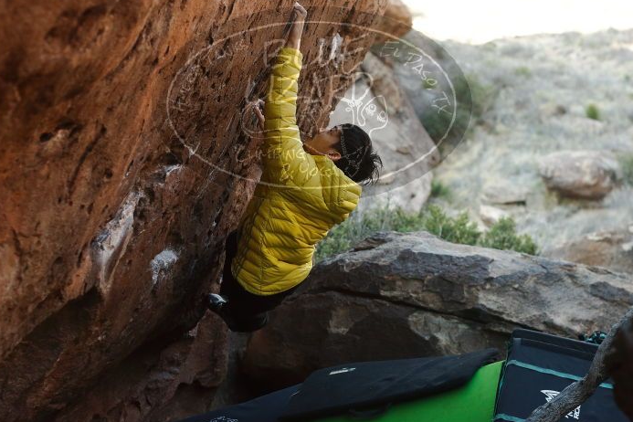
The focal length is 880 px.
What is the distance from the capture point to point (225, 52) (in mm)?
3235

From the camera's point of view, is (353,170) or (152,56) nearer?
(152,56)

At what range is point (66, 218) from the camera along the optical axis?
265 centimetres

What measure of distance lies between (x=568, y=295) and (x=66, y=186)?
357 centimetres

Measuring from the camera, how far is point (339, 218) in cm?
375

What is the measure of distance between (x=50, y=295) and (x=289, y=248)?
1.27m

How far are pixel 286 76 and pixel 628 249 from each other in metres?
7.54

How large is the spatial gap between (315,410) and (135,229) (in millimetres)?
1047

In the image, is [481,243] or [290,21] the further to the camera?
[481,243]

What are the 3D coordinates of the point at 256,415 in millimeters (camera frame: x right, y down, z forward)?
(-275, 931, 4020)

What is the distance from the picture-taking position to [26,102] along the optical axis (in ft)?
6.92

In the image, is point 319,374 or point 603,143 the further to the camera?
point 603,143

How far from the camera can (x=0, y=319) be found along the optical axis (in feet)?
8.61

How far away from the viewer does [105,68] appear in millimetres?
2269

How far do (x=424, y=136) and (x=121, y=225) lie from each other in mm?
2965

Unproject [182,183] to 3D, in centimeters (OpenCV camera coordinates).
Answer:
(-54, -11, 355)

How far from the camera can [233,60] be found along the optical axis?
3352 millimetres

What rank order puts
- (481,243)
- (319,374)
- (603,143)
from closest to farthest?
1. (319,374)
2. (481,243)
3. (603,143)

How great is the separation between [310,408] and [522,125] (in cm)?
1279

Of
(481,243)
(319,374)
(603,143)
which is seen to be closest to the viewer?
(319,374)

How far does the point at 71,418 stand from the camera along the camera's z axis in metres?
4.13

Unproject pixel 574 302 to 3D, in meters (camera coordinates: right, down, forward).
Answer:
(1.54, 0.55, 5.24)

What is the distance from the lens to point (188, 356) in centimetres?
519
